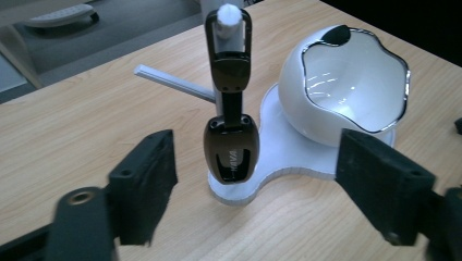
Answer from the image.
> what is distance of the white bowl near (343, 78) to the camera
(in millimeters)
296 mm
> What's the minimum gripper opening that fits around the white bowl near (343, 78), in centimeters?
12.1 cm
